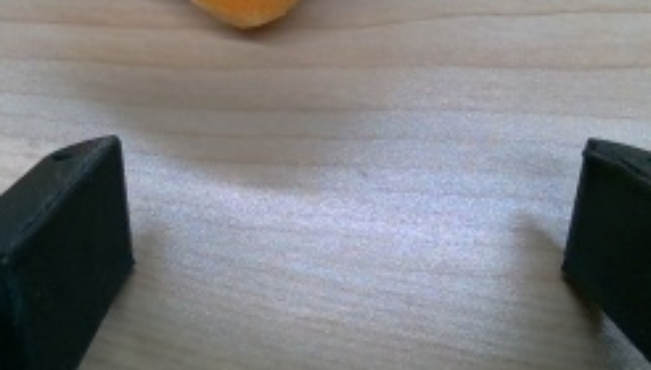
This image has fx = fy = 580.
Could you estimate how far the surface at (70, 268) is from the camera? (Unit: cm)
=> It's 7.1 centimeters away.
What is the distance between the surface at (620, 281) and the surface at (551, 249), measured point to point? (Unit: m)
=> Around 0.026 meters.
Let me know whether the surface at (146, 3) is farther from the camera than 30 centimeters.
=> no
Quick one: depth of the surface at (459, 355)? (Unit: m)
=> That's 0.099 meters.
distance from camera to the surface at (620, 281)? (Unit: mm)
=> Roughly 81 millimeters.
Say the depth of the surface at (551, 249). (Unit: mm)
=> About 107 millimeters from the camera.
